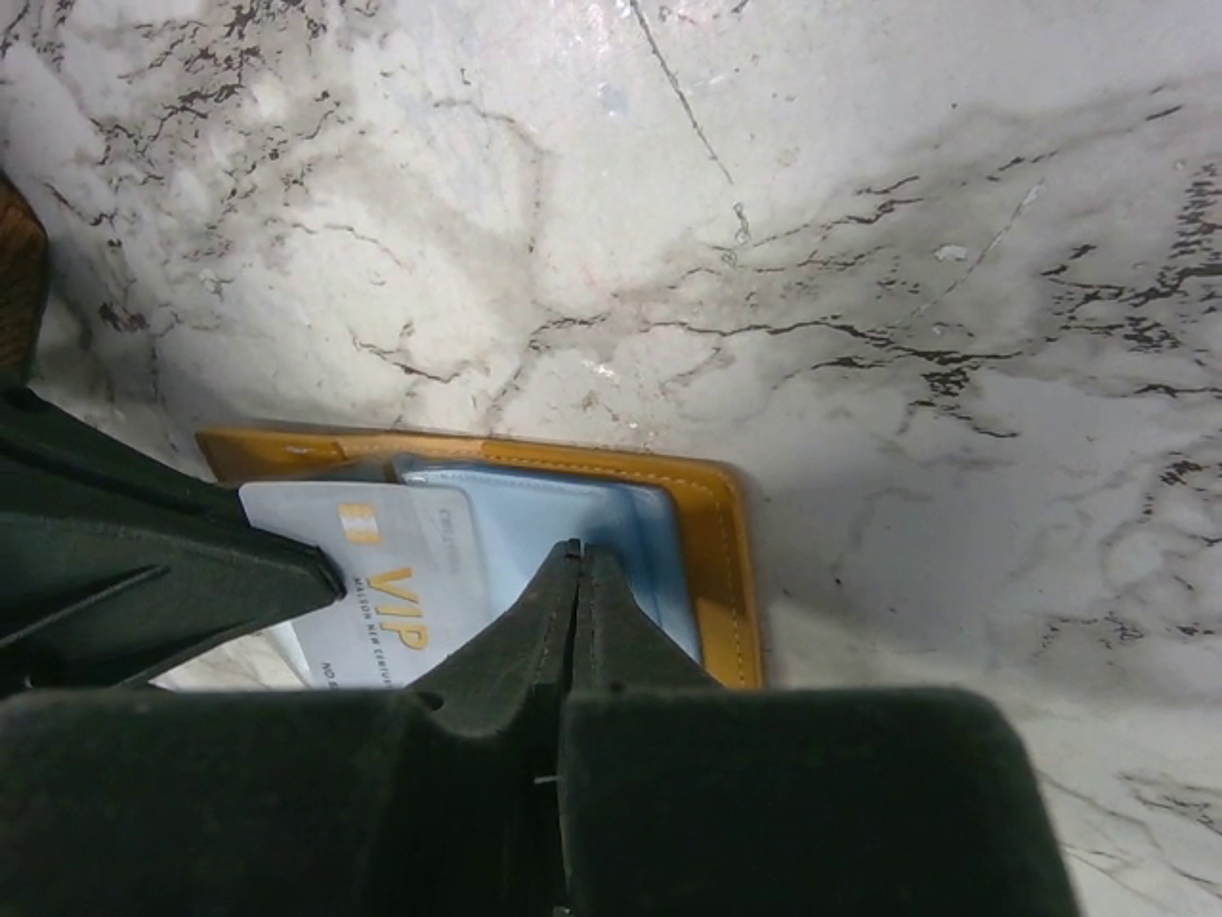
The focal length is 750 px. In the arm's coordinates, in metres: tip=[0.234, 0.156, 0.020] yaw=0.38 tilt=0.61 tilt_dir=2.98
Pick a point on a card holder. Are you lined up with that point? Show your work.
Card holder: pixel (718, 545)
Going straight down, the gripper lands at: (612, 535)
Error right in the image ≈ 0.024 m
Error up in the image ≈ 0.010 m
Image right, in the arm's axes = (cos(yaw), sin(yaw)) = (cos(0.38), sin(0.38)) = (0.929, 0.371)
Image up, in the arm's axes = (-sin(yaw), cos(yaw)) = (-0.371, 0.929)
Move = error right · image right + error up · image up = 0.024 · (0.929, 0.371) + 0.010 · (-0.371, 0.929) = (0.019, 0.018) m
Goal = tip + move = (0.234, 0.156) + (0.019, 0.018) = (0.253, 0.174) m
Distance to move = √(0.019² + 0.018²) = 0.026 m
Lined up (within 0.02 m)? 0.026 ≥ 0.02, so no
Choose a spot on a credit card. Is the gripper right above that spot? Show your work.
Credit card: pixel (380, 554)
Going straight down, the gripper lands at: (612, 535)
Error right in the image ≈ -0.053 m
Error up in the image ≈ -0.015 m
Image right, in the arm's axes = (cos(yaw), sin(yaw)) = (cos(0.38), sin(0.38)) = (0.929, 0.371)
Image up, in the arm's axes = (-sin(yaw), cos(yaw)) = (-0.371, 0.929)
Move = error right · image right + error up · image up = -0.053 · (0.929, 0.371) + (-0.015) · (-0.371, 0.929) = (-0.044, -0.034) m
Goal = tip + move = (0.234, 0.156) + (-0.044, -0.034) = (0.190, 0.122) m
Distance to move = √((-0.044)² + (-0.034)²) = 0.056 m
Lined up (within 0.02 m)? 0.056 ≥ 0.02, so no
